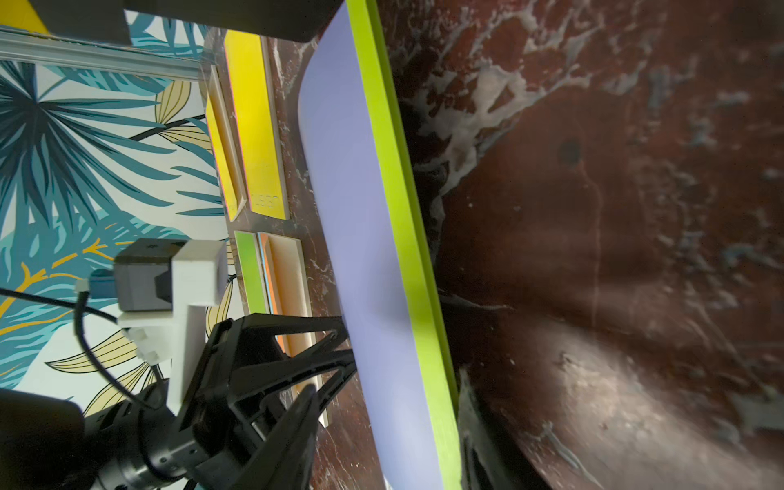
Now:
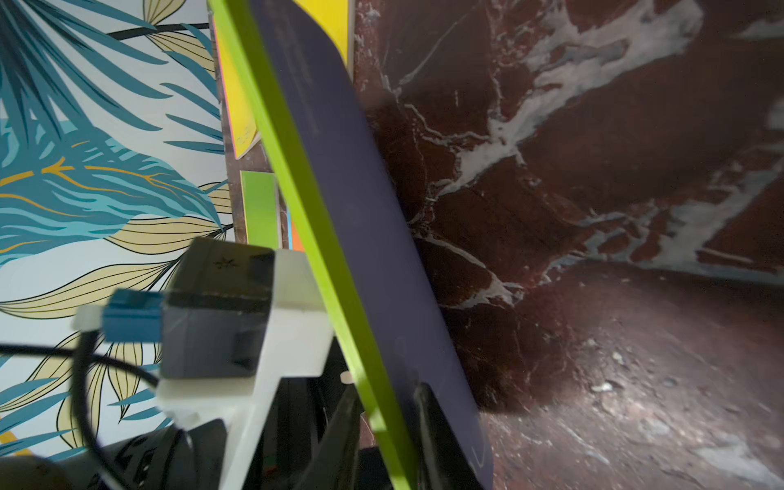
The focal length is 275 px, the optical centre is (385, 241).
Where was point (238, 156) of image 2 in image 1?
[231, 219]
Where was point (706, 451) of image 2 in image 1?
hidden
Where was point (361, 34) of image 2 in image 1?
[282, 141]
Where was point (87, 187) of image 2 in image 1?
hidden
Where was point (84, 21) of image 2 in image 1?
[111, 132]
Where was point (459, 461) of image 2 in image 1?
on the gripper
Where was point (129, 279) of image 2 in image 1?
hidden
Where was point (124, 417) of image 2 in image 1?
hidden
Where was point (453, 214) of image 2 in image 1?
hidden
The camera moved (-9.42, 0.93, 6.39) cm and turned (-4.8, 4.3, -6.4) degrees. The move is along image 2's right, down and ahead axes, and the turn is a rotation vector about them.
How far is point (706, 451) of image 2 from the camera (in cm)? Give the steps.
Same point in image 1: hidden, so can't triangulate
Estimated depth ≈ 9.7 cm
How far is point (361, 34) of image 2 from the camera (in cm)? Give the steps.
Same point in image 1: (282, 141)
Lens distortion: small, but non-square pixels can throw off triangulation
Estimated depth ≈ 19.6 cm
